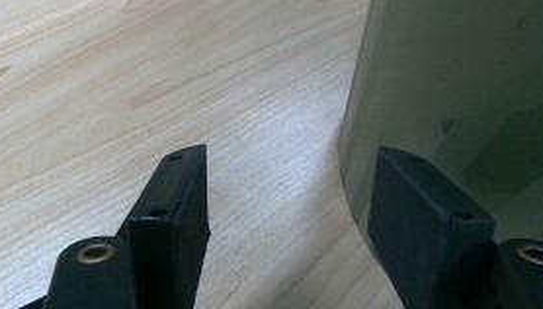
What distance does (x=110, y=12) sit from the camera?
0.217 m

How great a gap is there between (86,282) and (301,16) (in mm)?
194

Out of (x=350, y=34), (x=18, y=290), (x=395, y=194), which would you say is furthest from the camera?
(x=350, y=34)

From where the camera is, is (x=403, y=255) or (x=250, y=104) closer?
(x=403, y=255)

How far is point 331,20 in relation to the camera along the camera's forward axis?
0.226 meters

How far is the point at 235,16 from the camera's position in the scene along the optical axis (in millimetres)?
222

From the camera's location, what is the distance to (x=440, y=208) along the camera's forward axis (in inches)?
3.07

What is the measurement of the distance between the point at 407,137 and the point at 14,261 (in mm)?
138

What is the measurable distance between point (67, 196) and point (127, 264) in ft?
0.363

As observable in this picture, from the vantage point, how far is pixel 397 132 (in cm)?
11.6

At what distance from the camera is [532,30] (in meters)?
0.084

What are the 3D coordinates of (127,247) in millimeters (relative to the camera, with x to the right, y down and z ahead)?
(-24, 16, 71)

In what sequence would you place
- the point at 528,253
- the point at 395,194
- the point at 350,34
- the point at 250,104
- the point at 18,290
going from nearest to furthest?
the point at 528,253, the point at 395,194, the point at 18,290, the point at 250,104, the point at 350,34

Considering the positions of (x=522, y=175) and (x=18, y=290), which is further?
(x=18, y=290)

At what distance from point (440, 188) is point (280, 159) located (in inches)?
3.85

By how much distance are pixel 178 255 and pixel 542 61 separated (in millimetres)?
79

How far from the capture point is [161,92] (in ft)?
0.628

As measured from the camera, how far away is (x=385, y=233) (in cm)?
10.2

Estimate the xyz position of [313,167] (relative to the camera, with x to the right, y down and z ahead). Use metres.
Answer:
(0.017, 0.005, 0.178)

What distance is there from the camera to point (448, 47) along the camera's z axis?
0.333 feet

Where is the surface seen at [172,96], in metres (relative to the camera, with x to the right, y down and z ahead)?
(-0.045, -0.026, 0.191)

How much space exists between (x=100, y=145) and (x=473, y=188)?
140 millimetres

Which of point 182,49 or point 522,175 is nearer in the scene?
point 522,175
